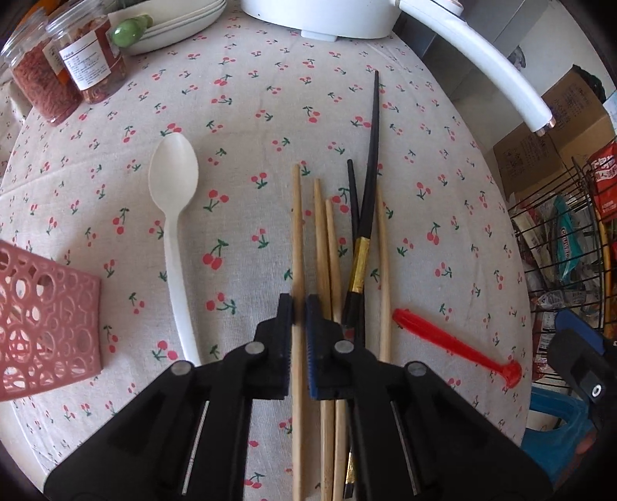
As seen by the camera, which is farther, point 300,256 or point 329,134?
point 329,134

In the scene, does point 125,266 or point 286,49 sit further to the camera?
point 286,49

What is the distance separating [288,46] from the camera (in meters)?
0.190

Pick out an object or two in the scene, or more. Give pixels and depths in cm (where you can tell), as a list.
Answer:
- desk [444,216]: 16.0 cm
- white plastic spoon [174,216]: 12.2 cm
- red plastic utensil [455,343]: 13.1 cm
- pink perforated holder [46,320]
- cherry-print tablecloth [247,127]: 15.5 cm

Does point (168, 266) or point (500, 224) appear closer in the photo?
point (168, 266)

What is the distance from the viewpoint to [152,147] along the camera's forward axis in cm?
14.1

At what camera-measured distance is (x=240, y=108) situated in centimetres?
15.9

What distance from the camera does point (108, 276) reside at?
4.54 inches

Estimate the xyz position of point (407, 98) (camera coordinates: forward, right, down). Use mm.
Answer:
(193, 113, -149)

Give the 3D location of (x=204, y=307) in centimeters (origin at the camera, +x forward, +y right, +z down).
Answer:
(12.2, -5.2, 3.7)

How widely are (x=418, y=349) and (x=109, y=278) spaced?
206 millimetres

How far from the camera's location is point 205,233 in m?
0.133

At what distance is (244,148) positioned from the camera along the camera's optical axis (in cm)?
15.1

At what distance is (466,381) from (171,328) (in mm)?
212

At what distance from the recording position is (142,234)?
0.126 m

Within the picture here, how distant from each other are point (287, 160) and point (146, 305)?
0.129 m

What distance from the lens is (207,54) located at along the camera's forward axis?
17.2cm

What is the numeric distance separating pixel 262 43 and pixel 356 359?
0.932 feet
